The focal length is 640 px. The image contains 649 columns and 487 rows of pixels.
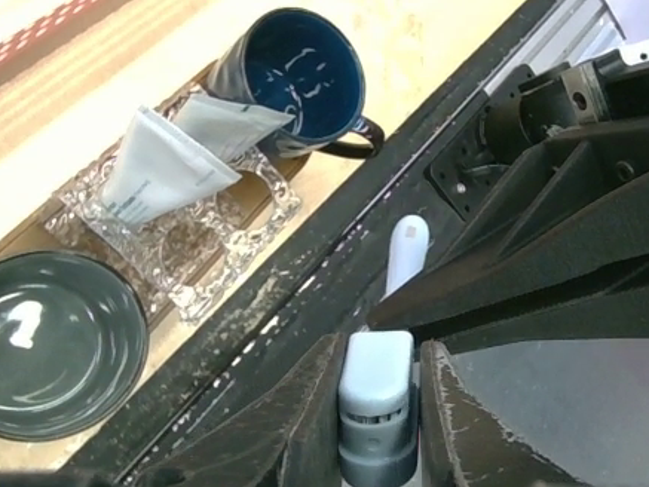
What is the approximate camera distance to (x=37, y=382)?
389mm

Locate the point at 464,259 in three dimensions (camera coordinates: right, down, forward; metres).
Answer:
(0.039, 0.004, 0.174)

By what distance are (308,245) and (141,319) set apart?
20.7 centimetres

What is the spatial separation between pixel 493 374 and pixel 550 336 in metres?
0.458

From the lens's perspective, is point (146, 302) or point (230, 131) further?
point (146, 302)

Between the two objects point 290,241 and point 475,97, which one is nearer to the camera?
point 290,241

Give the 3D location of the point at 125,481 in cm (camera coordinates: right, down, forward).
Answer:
(-12.8, 15.6, 44.0)

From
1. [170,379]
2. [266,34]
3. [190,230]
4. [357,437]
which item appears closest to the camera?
[357,437]

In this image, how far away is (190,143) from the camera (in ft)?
0.913

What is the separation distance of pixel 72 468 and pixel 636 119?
399 millimetres

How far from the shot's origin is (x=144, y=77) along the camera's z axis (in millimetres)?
483

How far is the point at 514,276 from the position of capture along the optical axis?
15.2cm

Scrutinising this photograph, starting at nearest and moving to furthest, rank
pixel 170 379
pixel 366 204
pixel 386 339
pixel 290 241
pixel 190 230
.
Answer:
pixel 386 339
pixel 190 230
pixel 170 379
pixel 290 241
pixel 366 204

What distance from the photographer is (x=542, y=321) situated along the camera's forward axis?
154 millimetres

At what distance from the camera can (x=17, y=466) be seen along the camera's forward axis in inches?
16.21

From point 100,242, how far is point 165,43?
19.5cm

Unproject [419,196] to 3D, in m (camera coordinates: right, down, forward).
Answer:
(0.089, -0.043, 0.586)

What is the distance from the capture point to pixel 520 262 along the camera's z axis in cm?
15.0

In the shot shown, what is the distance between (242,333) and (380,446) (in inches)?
15.02

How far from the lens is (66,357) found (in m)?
0.398

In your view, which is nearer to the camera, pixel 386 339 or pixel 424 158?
pixel 386 339

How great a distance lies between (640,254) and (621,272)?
0.45 inches

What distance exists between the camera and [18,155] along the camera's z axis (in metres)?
0.438
